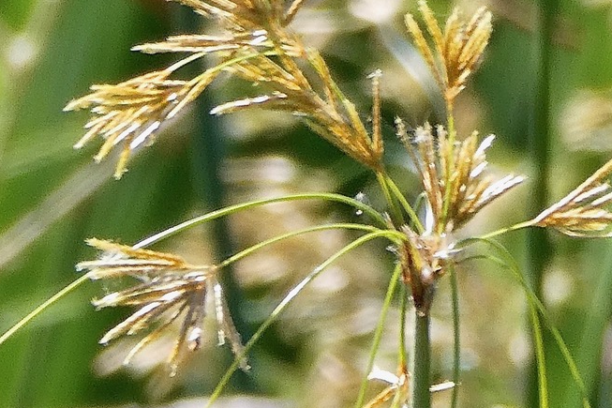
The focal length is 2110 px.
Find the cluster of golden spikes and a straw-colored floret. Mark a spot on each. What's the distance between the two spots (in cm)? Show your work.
Cluster of golden spikes: pixel (235, 35), depth ≈ 29.0 cm
Straw-colored floret: pixel (161, 301), depth ≈ 29.3 cm
Gap in the image plane ≈ 3.8 cm
Depth gap = 29.3 - 29.0 = 0.3 cm
Straight-line distance = √(gap in the image plane² + depth gap²) = √(3.8² + 0.3²) = 3.8 cm
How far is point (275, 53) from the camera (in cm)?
29.0
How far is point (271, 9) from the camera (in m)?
0.289
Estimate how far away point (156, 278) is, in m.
0.295
